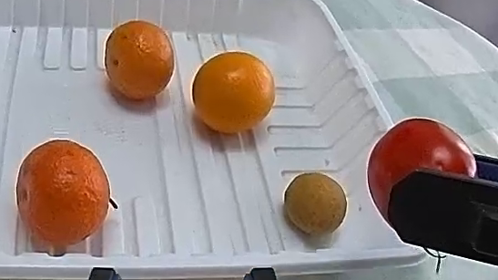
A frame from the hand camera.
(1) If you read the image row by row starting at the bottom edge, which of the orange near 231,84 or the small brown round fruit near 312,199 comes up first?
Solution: The small brown round fruit.
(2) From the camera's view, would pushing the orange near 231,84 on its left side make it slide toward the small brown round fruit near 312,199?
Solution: Yes.
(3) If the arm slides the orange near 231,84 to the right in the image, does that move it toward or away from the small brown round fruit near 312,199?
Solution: Toward.
